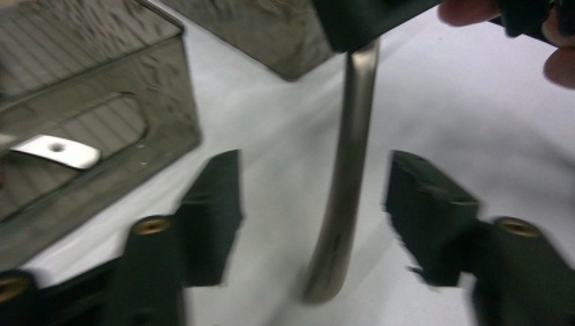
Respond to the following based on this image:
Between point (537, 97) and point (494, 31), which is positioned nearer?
point (537, 97)

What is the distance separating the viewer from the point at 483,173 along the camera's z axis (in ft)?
0.653

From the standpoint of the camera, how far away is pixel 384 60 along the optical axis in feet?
0.896

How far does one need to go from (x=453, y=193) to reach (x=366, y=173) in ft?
0.387

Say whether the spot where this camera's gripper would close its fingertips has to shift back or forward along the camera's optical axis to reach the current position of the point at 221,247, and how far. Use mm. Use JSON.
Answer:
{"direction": "back", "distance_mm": 38}

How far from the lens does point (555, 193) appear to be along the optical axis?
0.194 metres

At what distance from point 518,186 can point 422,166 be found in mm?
155

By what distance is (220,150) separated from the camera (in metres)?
0.192

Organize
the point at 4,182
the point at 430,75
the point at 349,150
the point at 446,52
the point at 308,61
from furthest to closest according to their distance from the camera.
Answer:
the point at 446,52 > the point at 430,75 > the point at 308,61 > the point at 4,182 > the point at 349,150

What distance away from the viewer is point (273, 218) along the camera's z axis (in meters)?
0.166

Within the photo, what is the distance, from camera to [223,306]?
13.6cm

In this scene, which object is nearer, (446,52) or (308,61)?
(308,61)

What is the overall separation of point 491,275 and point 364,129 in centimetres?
5.6

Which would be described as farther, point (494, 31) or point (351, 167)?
point (494, 31)

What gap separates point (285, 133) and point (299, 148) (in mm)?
16

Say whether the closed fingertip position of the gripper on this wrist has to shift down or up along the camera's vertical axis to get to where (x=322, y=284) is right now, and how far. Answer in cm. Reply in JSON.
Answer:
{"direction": "down", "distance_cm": 4.6}

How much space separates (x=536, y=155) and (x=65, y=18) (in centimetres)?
39.2

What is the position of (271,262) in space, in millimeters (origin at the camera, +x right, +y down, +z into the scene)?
(-8, 51, 150)

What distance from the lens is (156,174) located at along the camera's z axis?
6.88 inches

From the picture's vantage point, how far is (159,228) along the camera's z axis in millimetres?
65

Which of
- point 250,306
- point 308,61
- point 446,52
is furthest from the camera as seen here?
point 446,52

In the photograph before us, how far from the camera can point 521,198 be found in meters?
0.189

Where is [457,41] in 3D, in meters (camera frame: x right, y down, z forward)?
(0.179, -0.128, 0.307)

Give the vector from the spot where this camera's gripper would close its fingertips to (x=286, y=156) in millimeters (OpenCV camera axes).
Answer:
(-10, -12, 80)

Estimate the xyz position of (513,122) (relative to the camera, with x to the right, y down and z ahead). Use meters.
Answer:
(0.181, -0.033, 0.234)

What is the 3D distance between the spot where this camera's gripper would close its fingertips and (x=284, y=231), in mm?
58

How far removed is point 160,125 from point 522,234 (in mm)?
154
